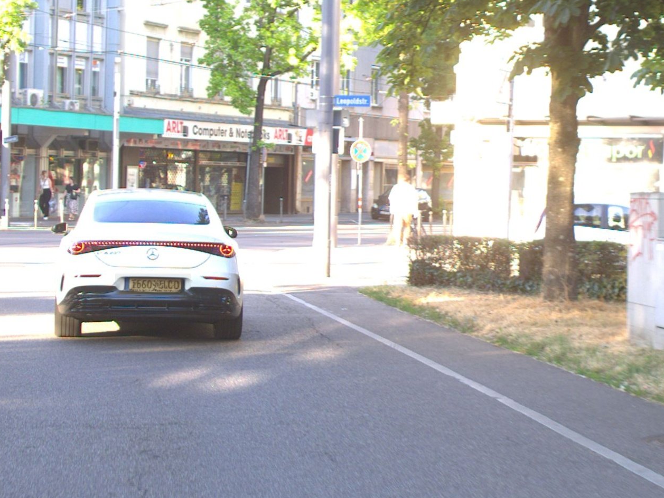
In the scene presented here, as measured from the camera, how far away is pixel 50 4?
5856 cm

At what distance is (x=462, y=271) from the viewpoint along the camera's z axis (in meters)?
26.6

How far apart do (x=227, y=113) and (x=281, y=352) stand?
205ft

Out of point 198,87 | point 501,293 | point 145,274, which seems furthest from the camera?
point 198,87

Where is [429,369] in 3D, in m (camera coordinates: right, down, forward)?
(0.81, 1.00, 15.04)

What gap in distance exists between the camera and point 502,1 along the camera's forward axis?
21521mm

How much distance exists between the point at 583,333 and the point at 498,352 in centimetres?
104

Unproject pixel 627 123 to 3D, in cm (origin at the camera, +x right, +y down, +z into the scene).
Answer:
(694, -294, 4234)

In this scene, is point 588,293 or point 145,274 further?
point 588,293

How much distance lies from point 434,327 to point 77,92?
171 feet

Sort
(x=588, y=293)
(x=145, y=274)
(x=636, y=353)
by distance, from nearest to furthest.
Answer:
(x=636, y=353), (x=145, y=274), (x=588, y=293)

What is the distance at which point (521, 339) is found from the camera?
58.4ft

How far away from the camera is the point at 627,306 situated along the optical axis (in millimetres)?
20599

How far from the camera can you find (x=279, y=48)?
241 feet

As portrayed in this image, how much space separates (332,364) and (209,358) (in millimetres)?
1067

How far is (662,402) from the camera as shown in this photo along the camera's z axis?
510 inches

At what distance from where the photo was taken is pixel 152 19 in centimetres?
7300

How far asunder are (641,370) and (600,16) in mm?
6755

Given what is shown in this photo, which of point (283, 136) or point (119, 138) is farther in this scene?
point (283, 136)

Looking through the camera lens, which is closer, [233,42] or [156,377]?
[156,377]

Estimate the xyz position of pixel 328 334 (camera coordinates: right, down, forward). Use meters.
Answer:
(-0.03, 0.87, 18.47)

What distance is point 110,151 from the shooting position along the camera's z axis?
71.1 metres

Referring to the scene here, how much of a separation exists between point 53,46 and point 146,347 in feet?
173
